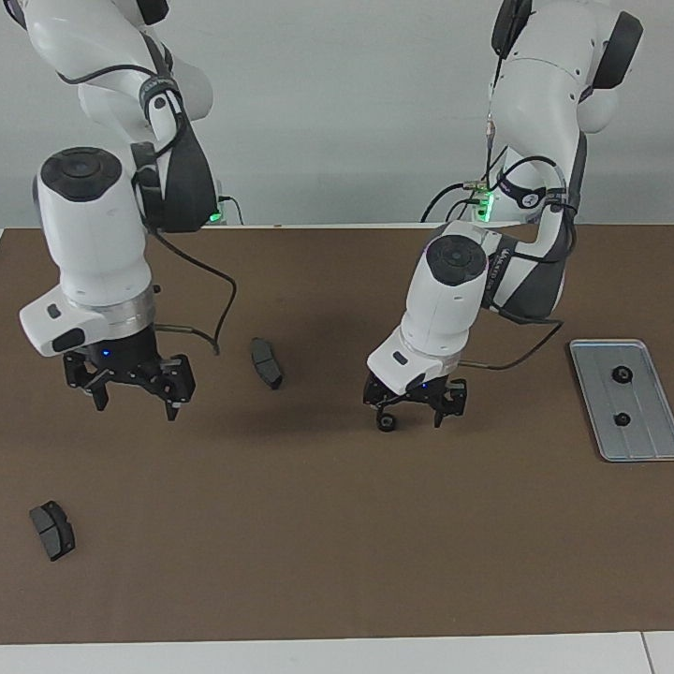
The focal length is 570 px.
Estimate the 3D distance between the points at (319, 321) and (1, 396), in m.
0.566
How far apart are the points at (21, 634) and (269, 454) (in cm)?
40.6
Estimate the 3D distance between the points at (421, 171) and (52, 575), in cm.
157.1
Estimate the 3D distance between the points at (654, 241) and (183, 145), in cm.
102.2
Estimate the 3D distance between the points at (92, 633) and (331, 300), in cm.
66.5
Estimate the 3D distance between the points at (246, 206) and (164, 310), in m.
0.991
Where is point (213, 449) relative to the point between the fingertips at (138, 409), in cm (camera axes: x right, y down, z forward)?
5.2, 9.0, 19.0
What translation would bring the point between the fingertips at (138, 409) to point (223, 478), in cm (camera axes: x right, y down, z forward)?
7.4, 12.9, 15.9
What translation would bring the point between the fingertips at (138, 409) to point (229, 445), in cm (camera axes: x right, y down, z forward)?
7.6, 8.3, 19.6
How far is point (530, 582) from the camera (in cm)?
82.3
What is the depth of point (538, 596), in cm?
81.2
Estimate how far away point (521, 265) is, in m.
0.699
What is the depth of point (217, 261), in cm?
117.8
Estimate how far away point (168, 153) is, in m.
0.607
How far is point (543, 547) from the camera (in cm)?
85.3
